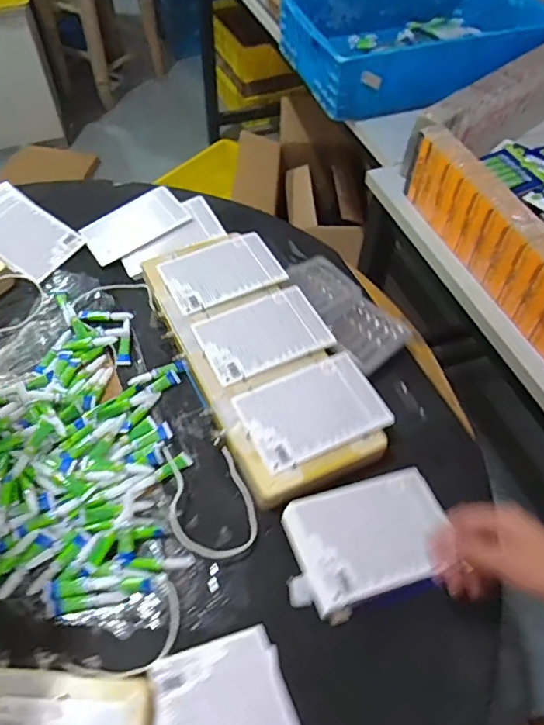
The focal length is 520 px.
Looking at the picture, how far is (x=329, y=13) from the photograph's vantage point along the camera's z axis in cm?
127.8

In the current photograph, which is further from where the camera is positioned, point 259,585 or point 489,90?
point 489,90

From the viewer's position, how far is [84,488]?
0.58 m

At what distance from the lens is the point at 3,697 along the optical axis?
1.447ft

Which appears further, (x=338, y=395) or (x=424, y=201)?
(x=424, y=201)

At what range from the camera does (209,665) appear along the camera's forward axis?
48.9cm

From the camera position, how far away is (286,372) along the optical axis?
2.224 feet

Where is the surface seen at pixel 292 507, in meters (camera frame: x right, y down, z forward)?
(0.022, 0.165, 0.583)

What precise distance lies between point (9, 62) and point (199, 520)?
2.25 m

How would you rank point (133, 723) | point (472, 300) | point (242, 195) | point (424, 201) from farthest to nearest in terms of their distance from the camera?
1. point (242, 195)
2. point (424, 201)
3. point (472, 300)
4. point (133, 723)

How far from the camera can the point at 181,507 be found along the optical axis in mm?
600

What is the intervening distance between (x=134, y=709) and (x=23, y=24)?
2371 mm

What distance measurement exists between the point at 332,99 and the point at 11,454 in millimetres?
913

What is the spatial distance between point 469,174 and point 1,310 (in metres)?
0.73

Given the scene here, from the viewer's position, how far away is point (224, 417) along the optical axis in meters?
0.64

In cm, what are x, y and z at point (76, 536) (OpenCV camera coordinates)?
(-21.6, 19.3, 55.4)

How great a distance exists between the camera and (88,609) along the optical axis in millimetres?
524

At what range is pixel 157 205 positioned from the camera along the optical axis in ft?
2.98

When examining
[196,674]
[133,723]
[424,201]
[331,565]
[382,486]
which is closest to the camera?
[133,723]

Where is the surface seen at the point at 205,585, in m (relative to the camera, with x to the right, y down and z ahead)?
(-0.072, 0.241, 0.544)

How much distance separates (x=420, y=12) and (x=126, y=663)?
159.0 cm

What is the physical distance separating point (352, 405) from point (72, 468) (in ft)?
1.13

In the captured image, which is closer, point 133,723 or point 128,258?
point 133,723
